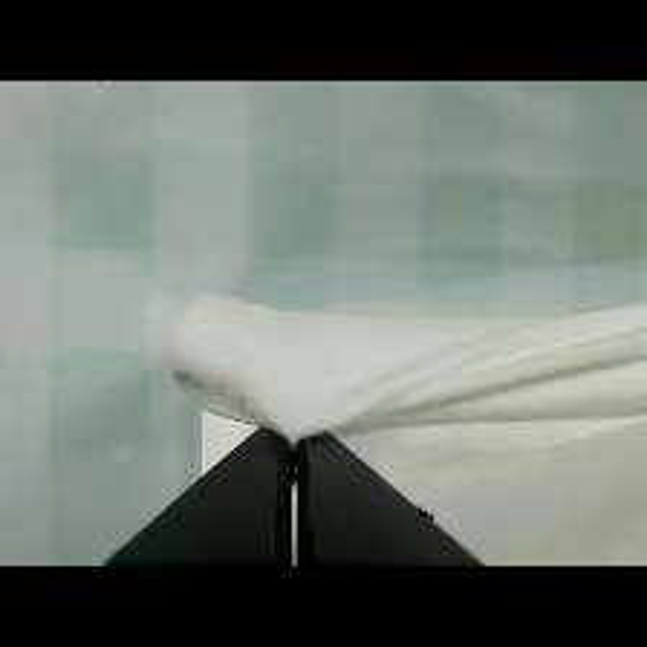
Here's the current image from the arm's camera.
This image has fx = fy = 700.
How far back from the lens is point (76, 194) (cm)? 28.3 cm
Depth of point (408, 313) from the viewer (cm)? 31.3 cm
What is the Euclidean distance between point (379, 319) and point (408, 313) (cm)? 1.4 cm
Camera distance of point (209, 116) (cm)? 29.2 cm
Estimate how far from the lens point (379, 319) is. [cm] 31.0 cm
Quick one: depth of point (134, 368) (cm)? 29.2 cm
